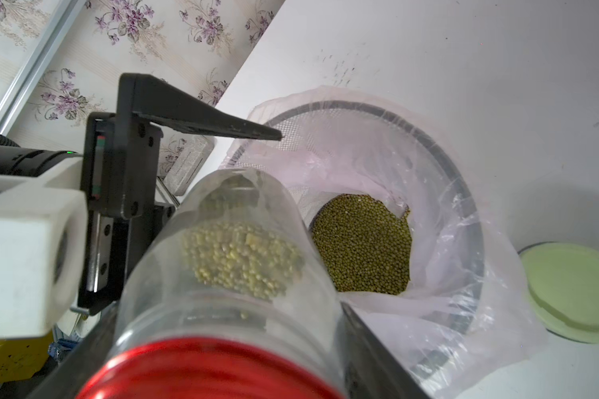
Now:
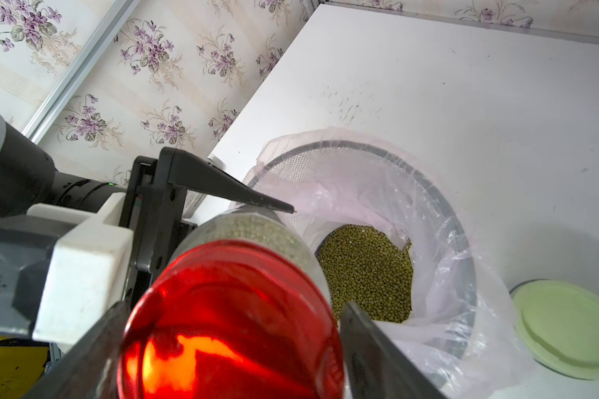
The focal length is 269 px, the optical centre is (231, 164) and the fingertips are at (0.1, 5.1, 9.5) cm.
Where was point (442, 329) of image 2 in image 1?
[444, 302]
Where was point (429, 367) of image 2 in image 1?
[430, 344]
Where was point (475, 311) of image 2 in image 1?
[482, 282]
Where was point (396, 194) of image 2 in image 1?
[394, 157]
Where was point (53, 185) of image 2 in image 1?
out of view
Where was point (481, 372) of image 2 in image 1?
[487, 347]
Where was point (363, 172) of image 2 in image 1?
[358, 135]
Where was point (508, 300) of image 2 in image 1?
[519, 269]
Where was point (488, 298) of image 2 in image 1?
[497, 268]
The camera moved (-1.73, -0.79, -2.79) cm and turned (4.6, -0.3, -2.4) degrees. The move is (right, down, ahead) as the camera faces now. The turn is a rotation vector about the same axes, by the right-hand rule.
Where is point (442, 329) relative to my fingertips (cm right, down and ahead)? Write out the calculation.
Same point in image 1: (444, 302)
Lens distortion: small, but non-square pixels can throw off triangulation
Depth: about 19.3 cm
Right of the camera: about 15.1 cm
Down from the camera: about 11.1 cm
Offset = (right, down, depth) - fingertips = (15.1, 11.1, 19.3) - (0.1, 5.1, 9.5) = (15.0, 6.0, 9.8) cm
Between the fingers? no
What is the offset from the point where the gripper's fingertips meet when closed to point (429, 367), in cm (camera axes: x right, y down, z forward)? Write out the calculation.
Same point in image 1: (430, 344)
Lens distortion: small, but non-square pixels can throw off triangulation
Depth: about 18.7 cm
Right of the camera: about 13.8 cm
Down from the camera: about 13.3 cm
Offset = (right, down, depth) - fingertips = (13.8, 13.3, 18.7) - (0.1, 5.1, 9.5) = (13.7, 8.2, 9.2) cm
Between the fingers? no
